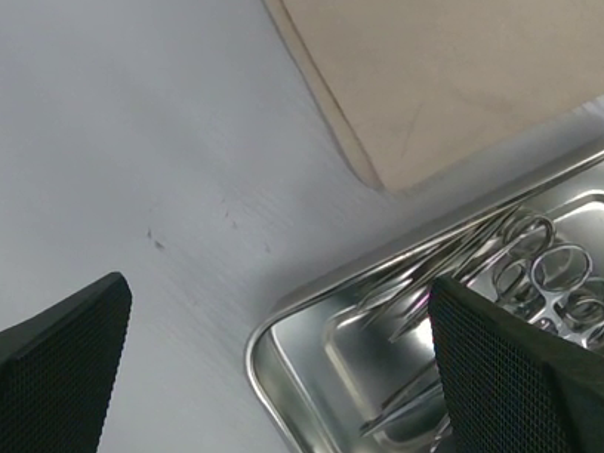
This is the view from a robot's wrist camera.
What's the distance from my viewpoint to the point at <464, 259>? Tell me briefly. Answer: Approximately 12.1 inches.
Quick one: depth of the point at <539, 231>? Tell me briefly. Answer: The camera is 11.9 inches from the point at <539, 231>.
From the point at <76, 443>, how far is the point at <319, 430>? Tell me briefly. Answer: approx 9.5 inches
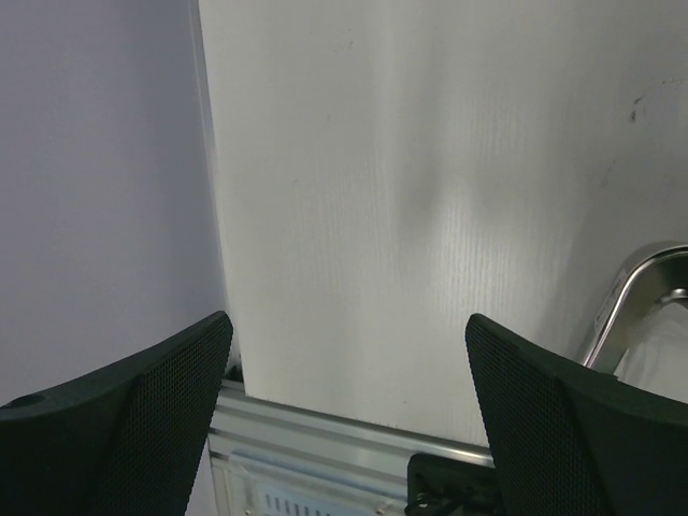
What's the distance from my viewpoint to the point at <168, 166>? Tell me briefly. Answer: Approximately 13.9 inches.
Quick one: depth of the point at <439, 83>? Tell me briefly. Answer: The camera is 10.2 inches from the point at <439, 83>.
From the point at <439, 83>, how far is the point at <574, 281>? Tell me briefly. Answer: approx 5.9 inches
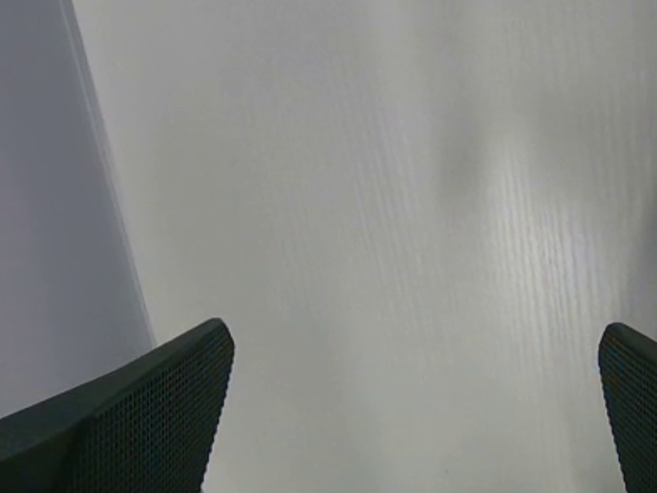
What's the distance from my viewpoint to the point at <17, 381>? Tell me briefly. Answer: Approximately 14.4 inches.
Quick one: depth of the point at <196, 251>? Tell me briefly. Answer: The camera is 14.2 inches from the point at <196, 251>.
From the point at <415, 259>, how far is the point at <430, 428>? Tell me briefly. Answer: approx 3.6 inches
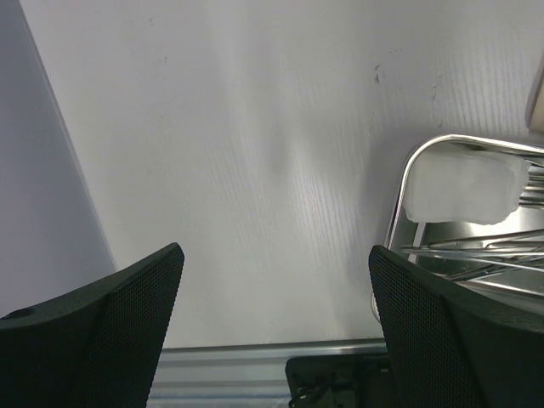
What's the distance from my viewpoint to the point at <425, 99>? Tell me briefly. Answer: Approximately 9.8 inches.
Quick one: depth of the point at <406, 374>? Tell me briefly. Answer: The camera is 4.2 inches from the point at <406, 374>.
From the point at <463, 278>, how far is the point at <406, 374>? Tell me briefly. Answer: approx 8.2 inches
